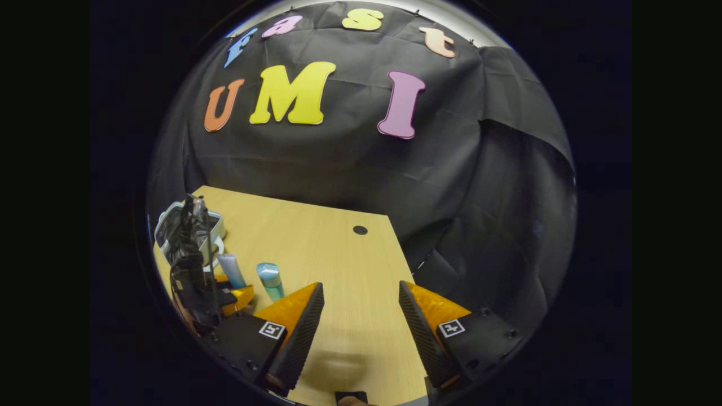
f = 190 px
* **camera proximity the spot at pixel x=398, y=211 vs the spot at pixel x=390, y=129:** the spot at pixel x=390, y=129
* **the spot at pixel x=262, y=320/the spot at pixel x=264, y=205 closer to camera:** the spot at pixel x=262, y=320
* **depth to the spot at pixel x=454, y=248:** 89.1 cm
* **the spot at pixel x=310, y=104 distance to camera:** 54.9 cm
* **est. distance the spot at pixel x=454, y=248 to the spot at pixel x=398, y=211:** 40.0 cm
